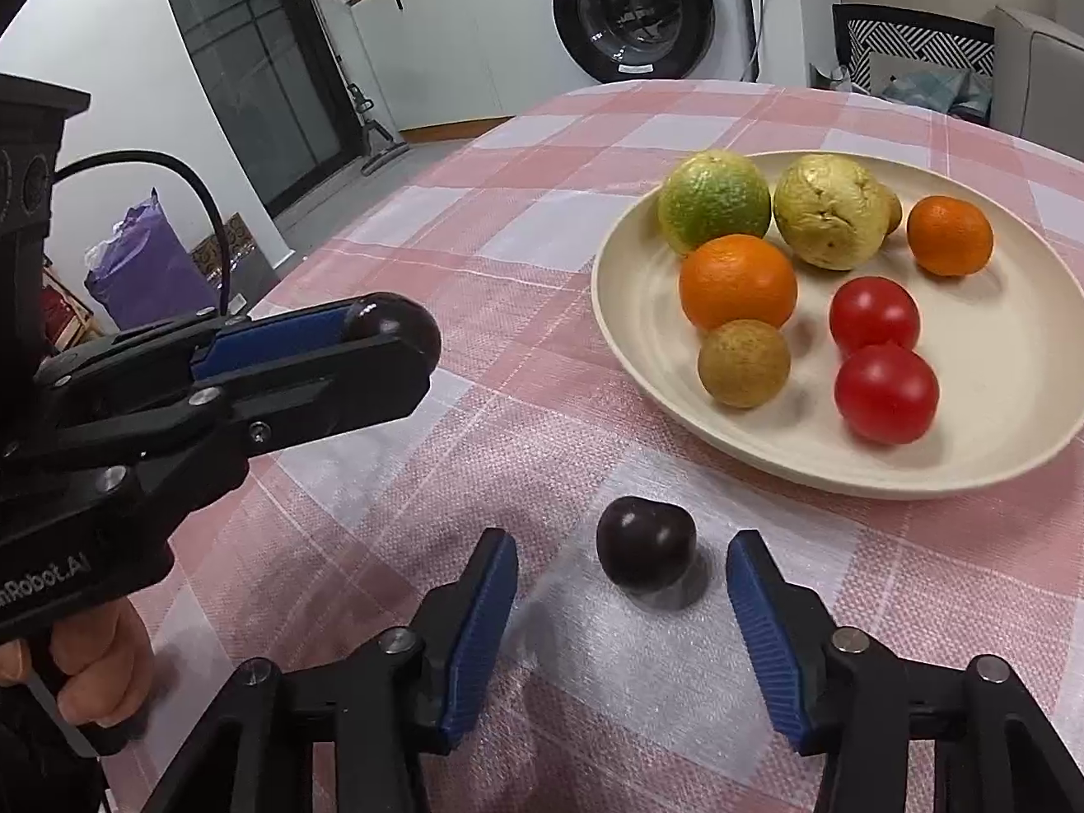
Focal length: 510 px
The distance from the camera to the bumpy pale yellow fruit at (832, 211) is 160 mm.
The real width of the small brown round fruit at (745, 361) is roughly 28 mm.
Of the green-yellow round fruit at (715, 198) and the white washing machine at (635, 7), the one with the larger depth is the white washing machine.
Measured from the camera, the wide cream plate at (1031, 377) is 137 mm away.
